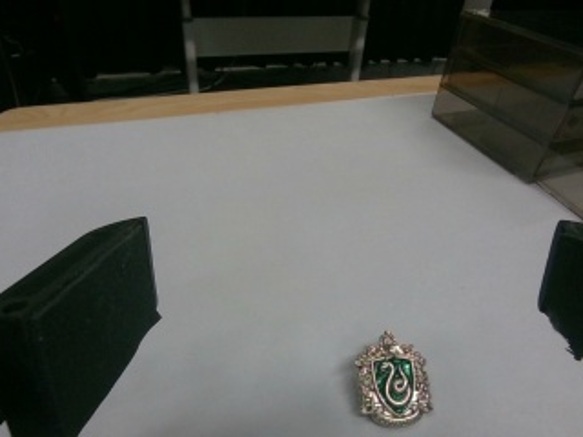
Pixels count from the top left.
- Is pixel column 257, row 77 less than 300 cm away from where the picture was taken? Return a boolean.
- true
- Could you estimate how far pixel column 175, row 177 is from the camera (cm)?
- approximately 31 cm
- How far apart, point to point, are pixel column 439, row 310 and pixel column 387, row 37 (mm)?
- approximately 2416 mm
